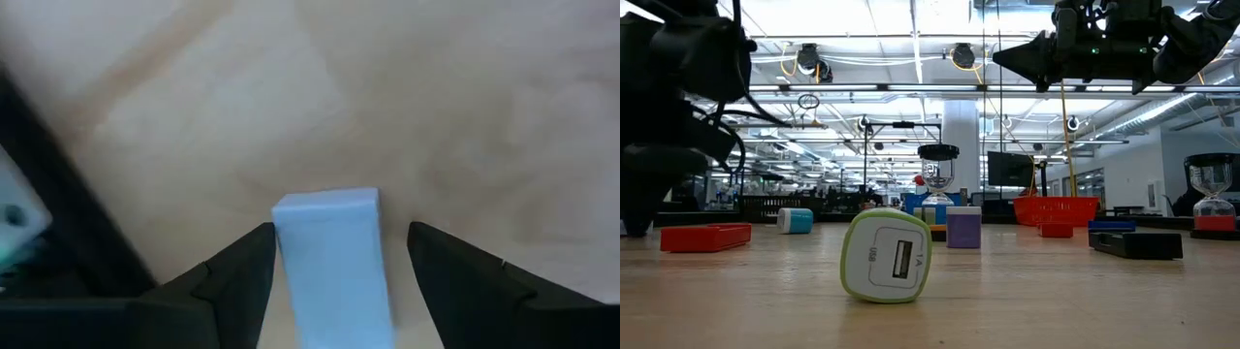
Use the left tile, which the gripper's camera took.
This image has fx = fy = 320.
Q: how far are the fingertips from the pale blue block @ 331,262?
approximately 1.1 cm

